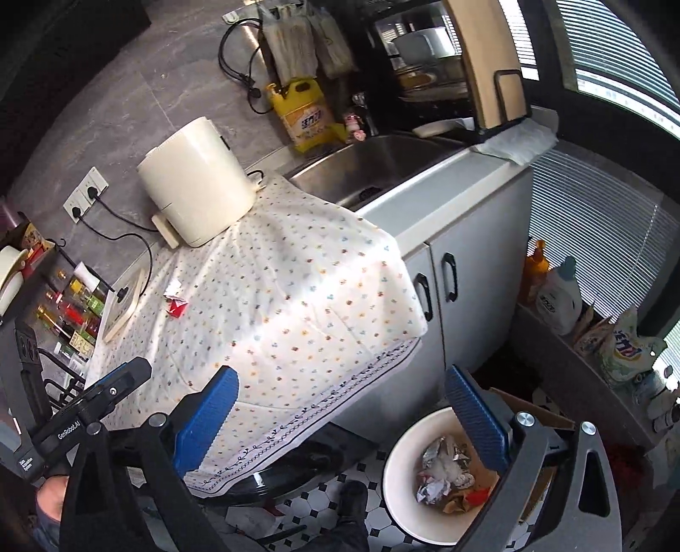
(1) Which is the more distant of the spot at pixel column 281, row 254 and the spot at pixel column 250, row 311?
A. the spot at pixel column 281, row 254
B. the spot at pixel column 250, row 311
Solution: A.
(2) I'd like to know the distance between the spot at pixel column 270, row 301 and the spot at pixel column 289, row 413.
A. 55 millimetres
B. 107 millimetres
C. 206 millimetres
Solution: C.
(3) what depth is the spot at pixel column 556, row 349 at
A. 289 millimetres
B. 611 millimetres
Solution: B.
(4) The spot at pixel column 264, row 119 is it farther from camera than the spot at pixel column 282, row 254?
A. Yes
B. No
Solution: A.
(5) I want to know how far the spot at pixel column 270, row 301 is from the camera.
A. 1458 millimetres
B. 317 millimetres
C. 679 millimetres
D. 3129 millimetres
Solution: B.
